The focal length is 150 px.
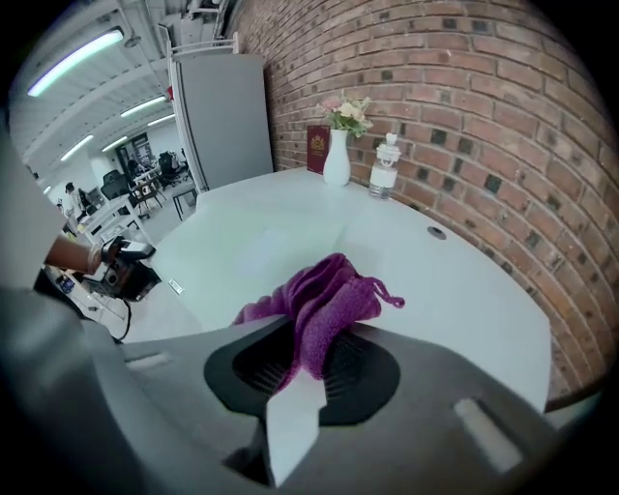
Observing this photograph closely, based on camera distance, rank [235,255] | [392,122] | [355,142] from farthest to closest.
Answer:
[355,142] > [392,122] > [235,255]

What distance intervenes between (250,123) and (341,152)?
0.74 m

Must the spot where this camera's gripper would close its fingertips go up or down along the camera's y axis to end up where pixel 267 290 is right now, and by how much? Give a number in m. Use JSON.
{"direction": "down", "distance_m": 0.024}

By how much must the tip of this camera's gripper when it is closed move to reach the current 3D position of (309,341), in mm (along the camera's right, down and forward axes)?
(11, 9, -25)

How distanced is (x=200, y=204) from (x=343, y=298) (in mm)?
615

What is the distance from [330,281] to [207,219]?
440 millimetres

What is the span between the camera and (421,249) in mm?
279

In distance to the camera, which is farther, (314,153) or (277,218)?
(314,153)

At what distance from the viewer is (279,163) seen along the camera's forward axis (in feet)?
3.56

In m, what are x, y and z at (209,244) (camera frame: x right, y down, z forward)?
(-0.223, 0.004, 0.311)

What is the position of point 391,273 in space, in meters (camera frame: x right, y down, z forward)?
(0.159, 0.056, 0.241)

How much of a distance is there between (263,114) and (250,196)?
752mm

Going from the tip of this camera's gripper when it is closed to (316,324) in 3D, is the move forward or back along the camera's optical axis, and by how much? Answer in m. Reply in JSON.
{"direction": "back", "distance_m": 0.024}

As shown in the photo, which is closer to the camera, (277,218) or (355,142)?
(277,218)

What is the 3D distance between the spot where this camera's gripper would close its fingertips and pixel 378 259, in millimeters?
222

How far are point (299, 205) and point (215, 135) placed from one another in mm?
804

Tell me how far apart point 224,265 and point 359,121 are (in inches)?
21.12

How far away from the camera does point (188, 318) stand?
0.588 ft

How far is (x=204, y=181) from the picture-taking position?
813mm

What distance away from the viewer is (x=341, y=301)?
8.2 centimetres

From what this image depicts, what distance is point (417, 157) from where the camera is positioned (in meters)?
0.34

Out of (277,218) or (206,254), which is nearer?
(206,254)

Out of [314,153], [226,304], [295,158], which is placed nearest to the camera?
[226,304]

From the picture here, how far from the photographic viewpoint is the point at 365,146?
0.47 metres

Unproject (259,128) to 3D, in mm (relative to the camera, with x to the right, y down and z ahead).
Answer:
(-300, -778, 824)

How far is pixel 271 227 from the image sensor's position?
13.86 inches

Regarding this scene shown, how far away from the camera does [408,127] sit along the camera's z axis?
31.7 centimetres
